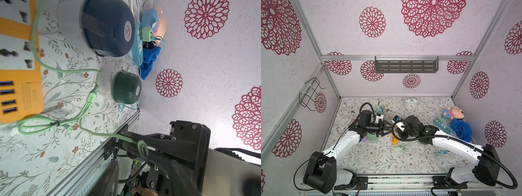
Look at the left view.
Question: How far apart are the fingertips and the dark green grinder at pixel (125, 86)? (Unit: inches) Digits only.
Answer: 8.7

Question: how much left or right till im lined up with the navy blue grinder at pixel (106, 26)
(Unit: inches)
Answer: 2.3 left

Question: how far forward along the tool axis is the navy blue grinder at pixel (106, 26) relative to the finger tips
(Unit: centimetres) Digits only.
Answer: 13.2

